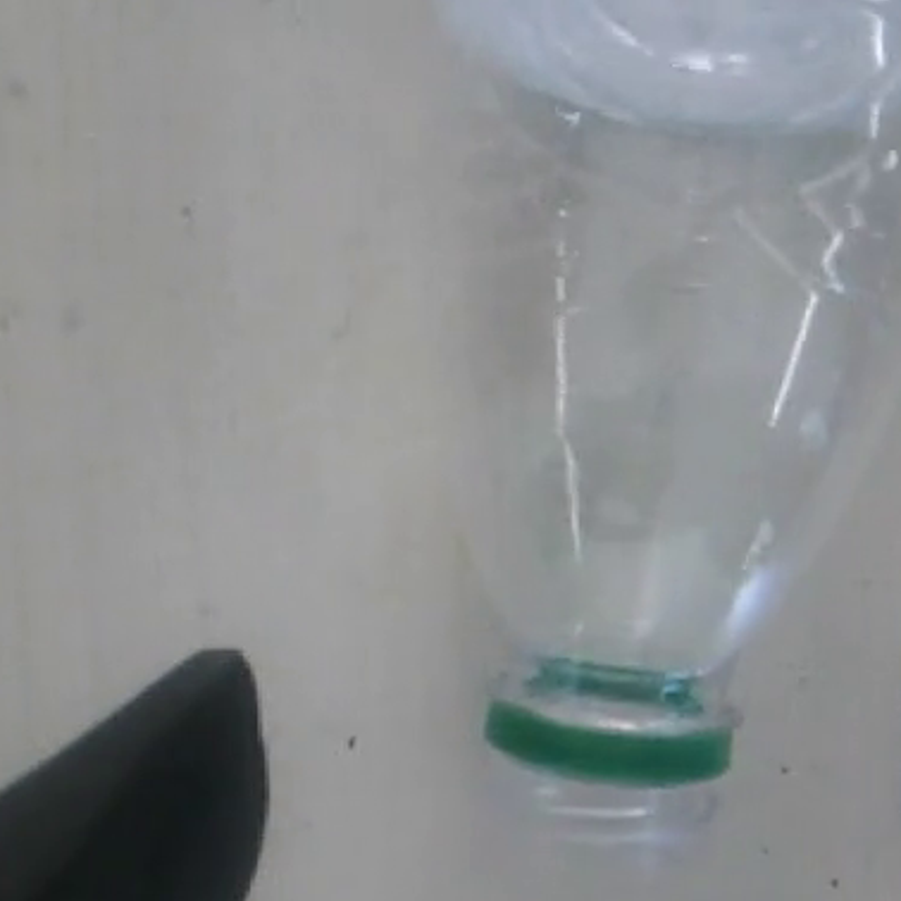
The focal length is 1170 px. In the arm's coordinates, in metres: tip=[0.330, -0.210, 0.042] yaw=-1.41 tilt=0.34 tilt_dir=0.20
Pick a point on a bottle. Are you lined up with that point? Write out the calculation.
Bottle: pixel (713, 187)
Going straight down, the gripper lands at: (604, 719)
Offset right in the picture ~ 0.016 m
Offset up in the picture ~ 0.080 m
Picture right, in the arm's axes = (cos(yaw), sin(yaw)) = (cos(-1.41), sin(-1.41)) = (0.160, -0.987)
Picture up, in the arm's axes = (-sin(yaw), cos(yaw)) = (0.987, 0.160)
Move = offset right * picture right + offset up * picture up = 0.016 * (0.160, -0.987) + 0.080 * (0.987, 0.160) = (0.082, -0.003) m
New position = tip + move = (0.330, -0.210) + (0.082, -0.003) = (0.412, -0.213) m
Distance to move = sqrt(0.082**2 + (-0.003)**2) = 0.082 m
Lined up (within 0.02 m)? 0.082 >= 0.02, so no
